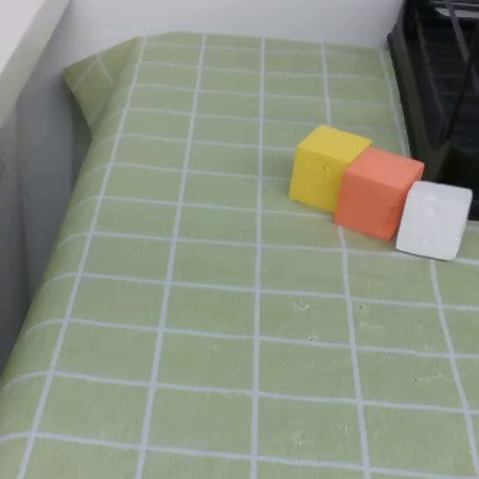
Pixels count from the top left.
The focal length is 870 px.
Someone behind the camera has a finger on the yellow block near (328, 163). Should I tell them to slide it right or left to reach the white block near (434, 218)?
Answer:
right
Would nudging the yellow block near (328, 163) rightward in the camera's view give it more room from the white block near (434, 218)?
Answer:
no
